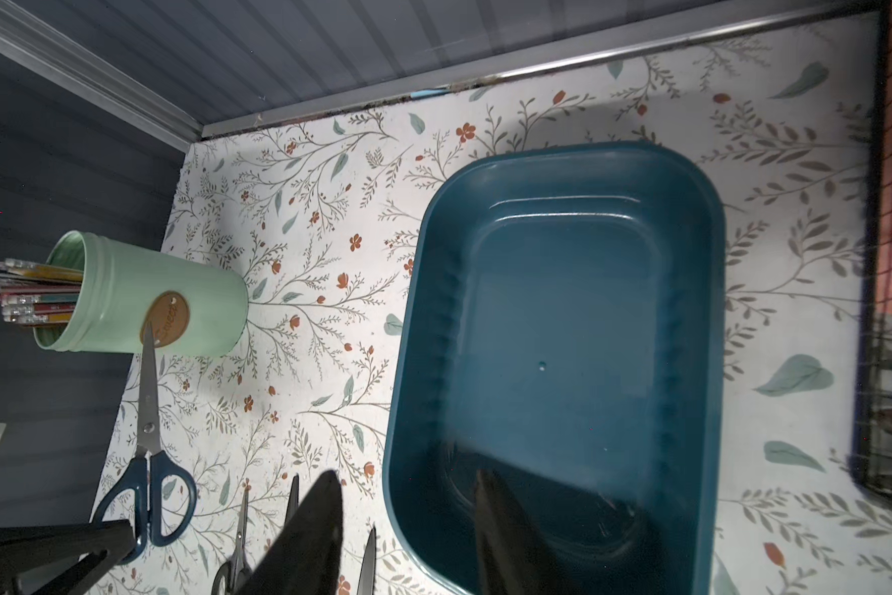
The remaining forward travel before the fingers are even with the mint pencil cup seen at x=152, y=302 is 22.8cm.
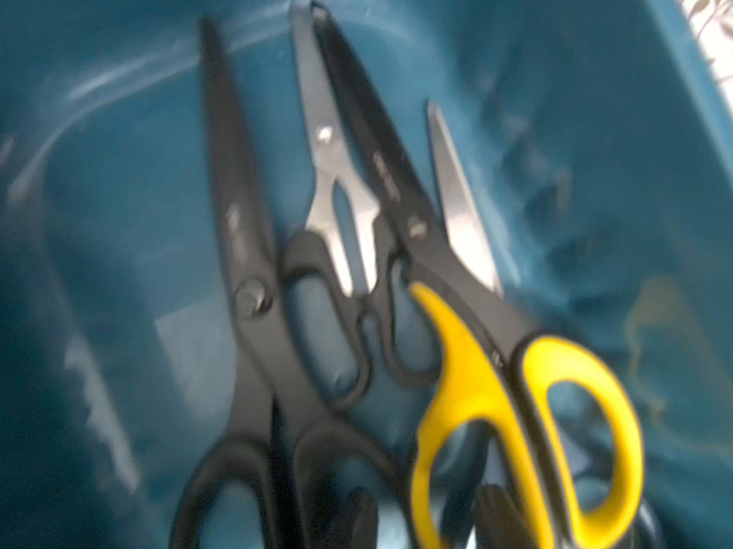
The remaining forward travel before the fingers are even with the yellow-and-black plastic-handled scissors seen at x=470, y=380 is 0.6cm.
